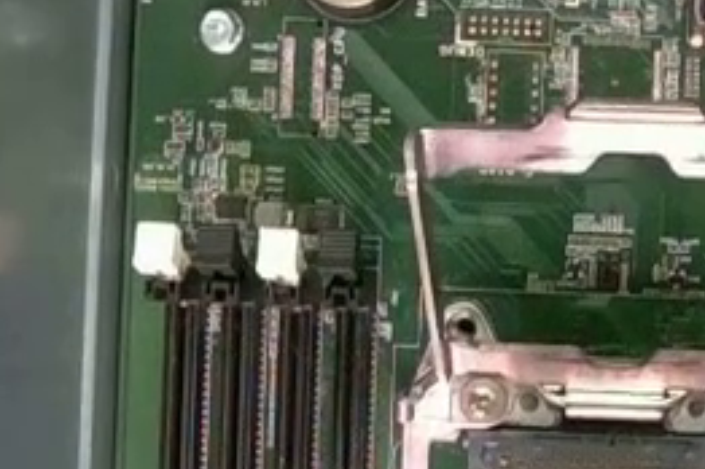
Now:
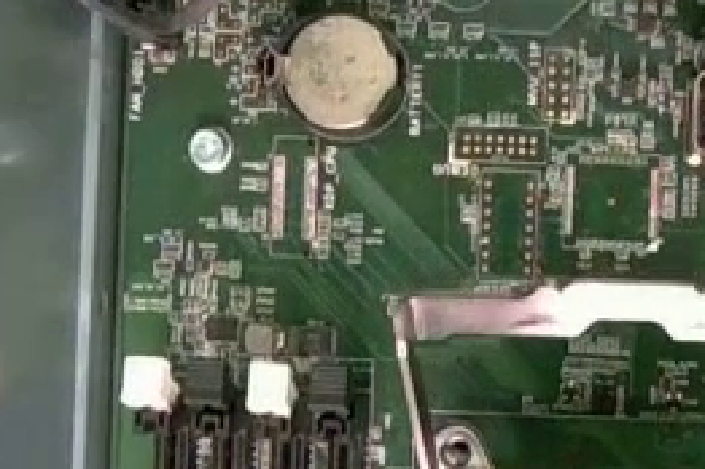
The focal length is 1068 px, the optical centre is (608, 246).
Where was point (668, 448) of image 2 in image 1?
[671, 325]
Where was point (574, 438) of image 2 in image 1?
[578, 313]
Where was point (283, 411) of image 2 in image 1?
[292, 278]
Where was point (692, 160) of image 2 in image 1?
[695, 41]
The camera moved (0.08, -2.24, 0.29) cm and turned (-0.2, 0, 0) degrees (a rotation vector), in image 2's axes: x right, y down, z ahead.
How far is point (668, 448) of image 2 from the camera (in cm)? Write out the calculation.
Match in image 1: (671, 325)
Lens distortion: small
Corrected for the turn = (671, 325) rotated by (0.2, 0, 0) degrees = (671, 321)
Disparity in y = 321 - 448 = -127 px
Pixels from centre = 321 - 246 = 75 px
Depth = (focal length · move down - pixels from centre · move ahead) / disparity = (1068 · (-2.24) - 75 · 0.29) / (-127) = (-2392.32 - 21.75) / (-127) = -2414.07 / (-127) = 19.0 cm
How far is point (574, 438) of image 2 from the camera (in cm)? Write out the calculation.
Match in image 1: (578, 313)
Lens distortion: small
Corrected for the turn = (578, 313) rotated by (0.2, 0, 0) degrees = (578, 309)
Disparity in y = 309 - 438 = -129 px
Pixels from centre = 309 - 246 = 63 px
Depth = (focal length · move down - pixels from centre · move ahead) / disparity = (1068 · (-2.24) - 63 · 0.29) / (-129) = (-2392.32 - 18.27) / (-129) = -2410.59 / (-129) = 18.7 cm
